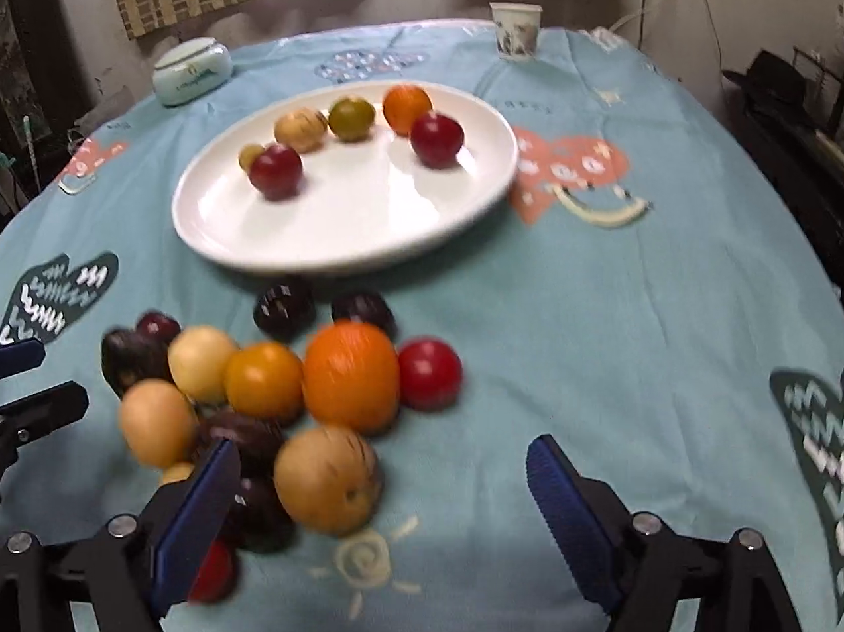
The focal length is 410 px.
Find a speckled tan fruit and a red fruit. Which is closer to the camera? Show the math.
Speckled tan fruit: at (326, 474), depth ≈ 13.4 cm
Red fruit: at (429, 367), depth ≈ 16.6 cm
Compare the depths: 13.4 < 16.6
Closer to the camera: speckled tan fruit
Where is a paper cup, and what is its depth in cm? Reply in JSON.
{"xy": [514, 20], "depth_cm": 39.7}
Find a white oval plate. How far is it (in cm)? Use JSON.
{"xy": [366, 209], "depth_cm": 26.5}
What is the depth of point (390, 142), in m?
0.315
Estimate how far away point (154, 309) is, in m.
0.242
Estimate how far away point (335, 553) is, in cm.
14.7
